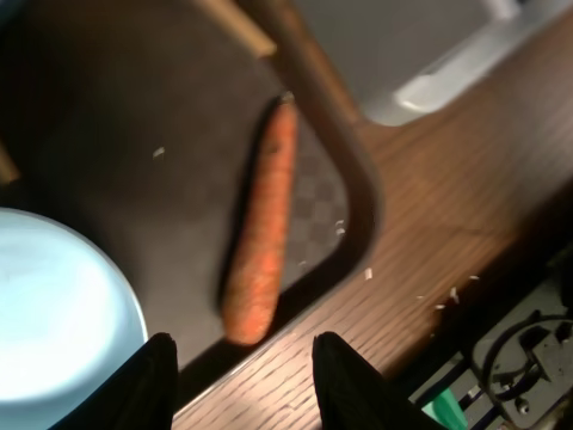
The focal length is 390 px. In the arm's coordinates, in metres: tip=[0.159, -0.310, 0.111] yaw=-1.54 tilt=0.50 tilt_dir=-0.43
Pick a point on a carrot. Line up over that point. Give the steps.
Carrot: pixel (251, 299)
Spot straight below the gripper: (188, 275)
Gap right in the image ≈ 0.028 m
Gap up in the image ≈ -0.008 m
Image right, in the arm's axes = (cos(yaw), sin(yaw)) = (cos(-1.54), sin(-1.54)) = (0.031, -1.000)
Image up, in the arm's axes = (-sin(yaw), cos(yaw)) = (1.000, 0.031)
Move = gap right * image right + gap up * image up = 0.028 * (0.031, -1.000) + (-0.008) * (1.000, 0.031) = (-0.007, -0.028) m
New position = tip + move = (0.159, -0.310) + (-0.007, -0.028) = (0.152, -0.338) m
Length of the move = sqrt((-0.007)^2 + (-0.028)^2) = 0.029 m
Lined up before the move (within 0.02 m)? 0.029 >= 0.02, so no
